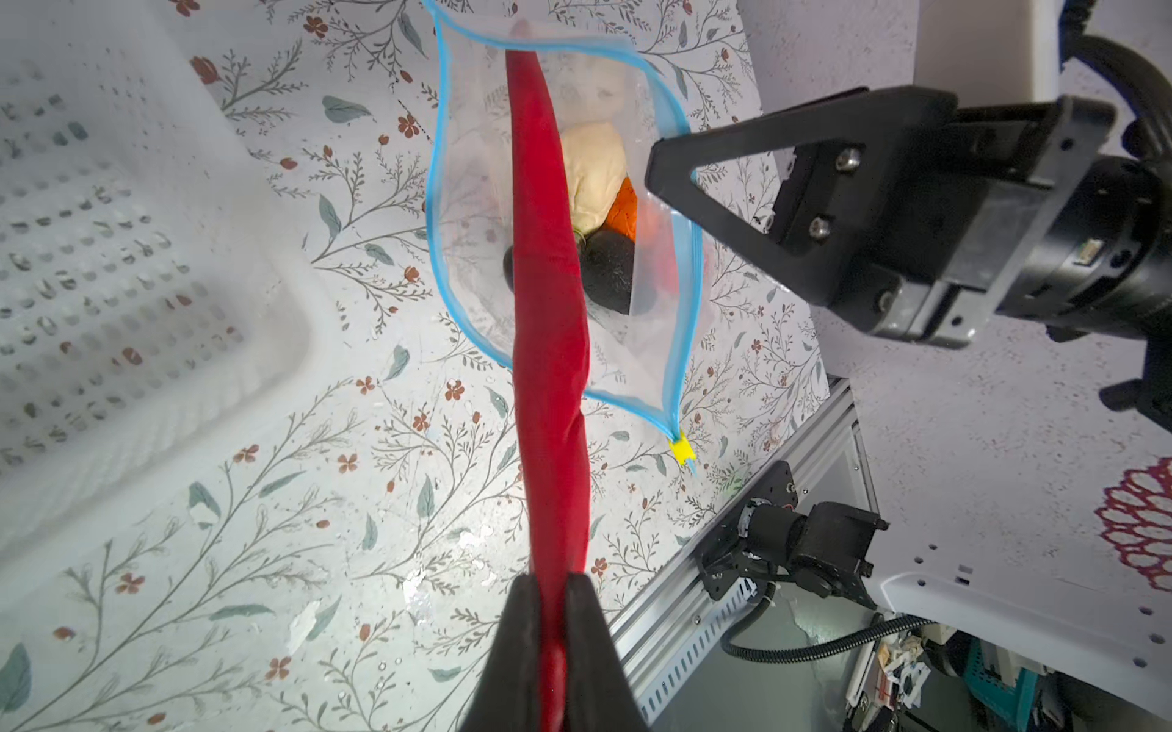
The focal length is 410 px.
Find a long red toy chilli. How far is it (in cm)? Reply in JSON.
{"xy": [559, 504], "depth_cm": 9.8}
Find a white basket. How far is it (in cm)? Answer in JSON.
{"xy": [168, 313], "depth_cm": 25.0}
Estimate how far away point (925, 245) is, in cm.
12.4
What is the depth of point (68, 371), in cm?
22.8
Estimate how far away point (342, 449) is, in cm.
30.1
